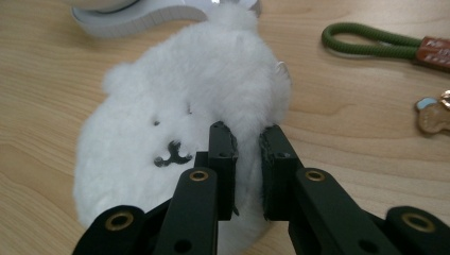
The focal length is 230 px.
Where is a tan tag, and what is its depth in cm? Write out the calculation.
Pixel: (433, 52)
Opposite edges: (433, 38), (433, 67)
Span in the image = 67 − 38 = 29 px
Physical span ≈ 1.9 cm
Distance = focal length × physical span ÷ span in the image = 230 × 1.9 ÷ 29 = 15.1 cm
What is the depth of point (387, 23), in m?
0.183
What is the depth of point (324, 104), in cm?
15.9
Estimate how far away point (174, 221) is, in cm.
5.3
